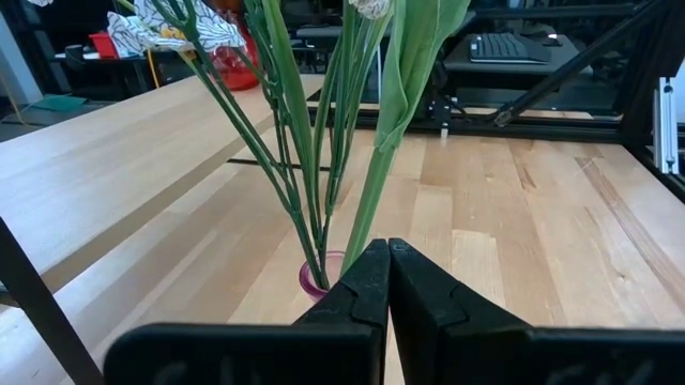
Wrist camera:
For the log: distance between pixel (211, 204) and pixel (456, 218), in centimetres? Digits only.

32.8

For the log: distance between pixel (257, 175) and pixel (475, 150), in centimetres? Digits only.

37.2

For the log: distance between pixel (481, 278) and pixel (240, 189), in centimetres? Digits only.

34.9

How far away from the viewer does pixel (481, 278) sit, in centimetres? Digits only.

34.1

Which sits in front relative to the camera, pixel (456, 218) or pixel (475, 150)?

pixel (456, 218)

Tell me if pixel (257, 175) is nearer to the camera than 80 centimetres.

yes

